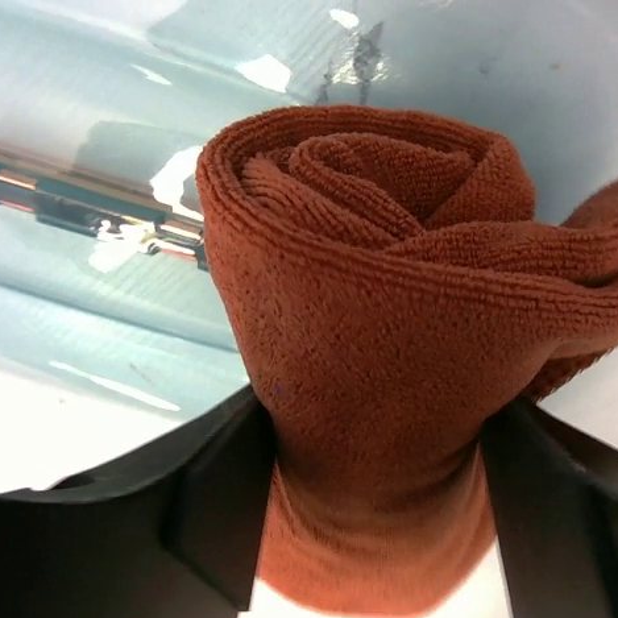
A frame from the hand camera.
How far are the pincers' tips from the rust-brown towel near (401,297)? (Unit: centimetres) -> 6.7 cm.
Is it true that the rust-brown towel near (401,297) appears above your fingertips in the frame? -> Yes.
